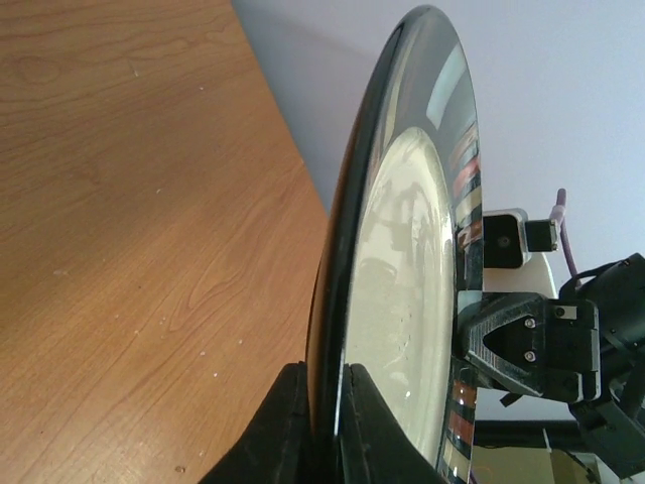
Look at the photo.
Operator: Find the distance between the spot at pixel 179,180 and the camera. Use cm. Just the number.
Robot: 34
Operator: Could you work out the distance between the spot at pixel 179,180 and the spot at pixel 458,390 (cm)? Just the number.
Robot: 27
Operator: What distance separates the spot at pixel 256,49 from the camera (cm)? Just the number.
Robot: 54
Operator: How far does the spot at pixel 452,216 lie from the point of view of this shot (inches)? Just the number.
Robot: 8
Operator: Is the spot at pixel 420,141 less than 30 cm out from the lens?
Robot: Yep
